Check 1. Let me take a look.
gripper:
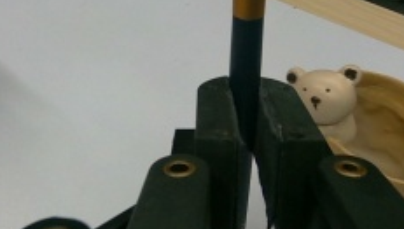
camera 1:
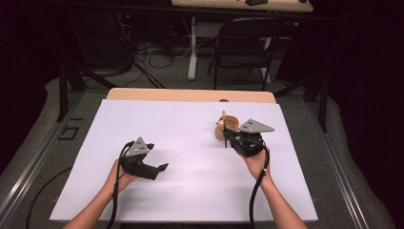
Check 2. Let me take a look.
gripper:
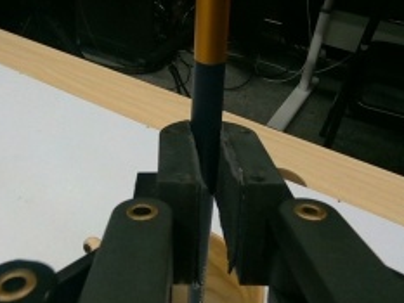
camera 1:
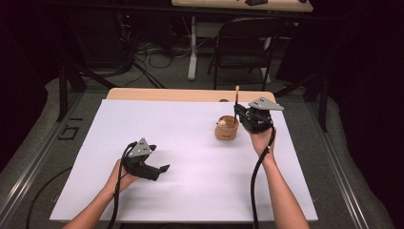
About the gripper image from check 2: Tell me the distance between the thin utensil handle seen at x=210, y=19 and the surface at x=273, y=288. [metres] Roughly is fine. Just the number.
0.06

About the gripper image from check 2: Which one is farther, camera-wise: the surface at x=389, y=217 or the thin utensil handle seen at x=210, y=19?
surface at x=389, y=217

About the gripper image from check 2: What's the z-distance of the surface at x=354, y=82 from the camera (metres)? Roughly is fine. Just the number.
1.01

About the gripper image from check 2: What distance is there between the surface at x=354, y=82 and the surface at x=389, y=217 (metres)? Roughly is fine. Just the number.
0.72

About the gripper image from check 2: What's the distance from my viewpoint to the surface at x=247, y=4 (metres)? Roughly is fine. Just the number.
1.87

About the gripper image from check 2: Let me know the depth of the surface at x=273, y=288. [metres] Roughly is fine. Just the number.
0.08

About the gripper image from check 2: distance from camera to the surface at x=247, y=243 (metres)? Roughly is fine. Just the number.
0.08

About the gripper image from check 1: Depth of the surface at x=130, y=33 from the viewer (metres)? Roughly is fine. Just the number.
0.36

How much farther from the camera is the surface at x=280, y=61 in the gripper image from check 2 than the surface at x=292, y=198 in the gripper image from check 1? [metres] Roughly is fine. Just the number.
1.88

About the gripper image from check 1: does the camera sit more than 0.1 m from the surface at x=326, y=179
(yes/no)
no

